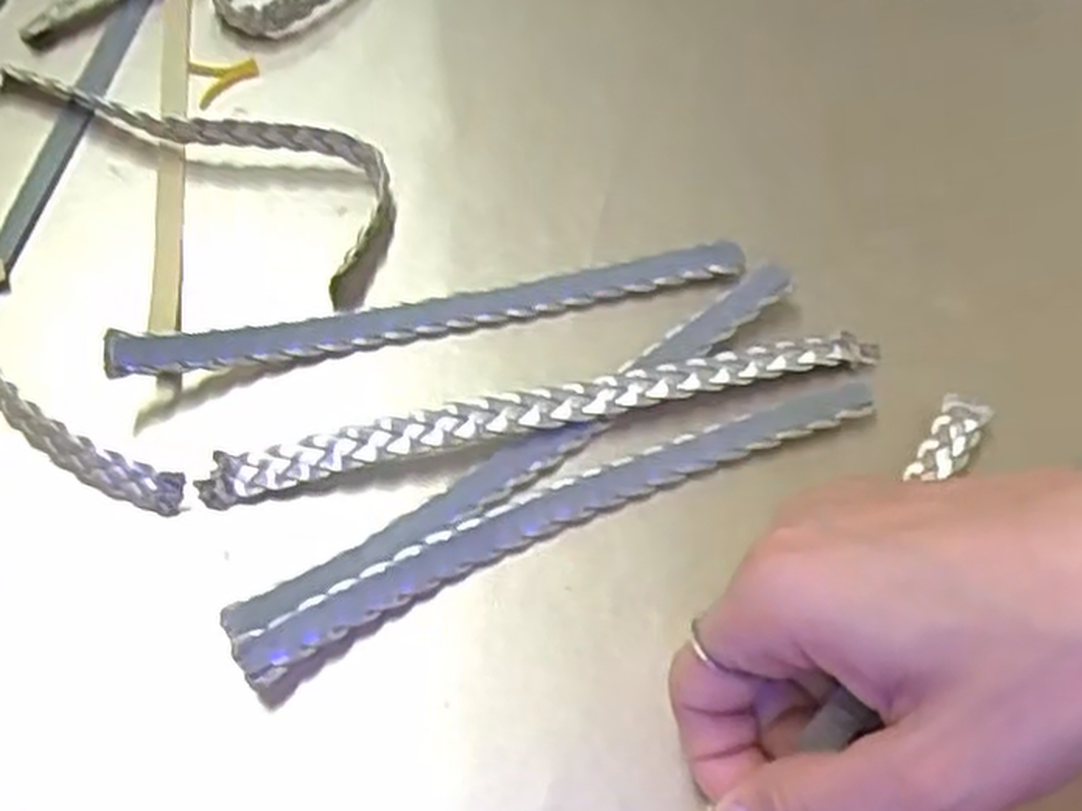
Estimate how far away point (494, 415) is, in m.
0.308
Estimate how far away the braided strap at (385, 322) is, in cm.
32.6
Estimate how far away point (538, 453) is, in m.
0.305
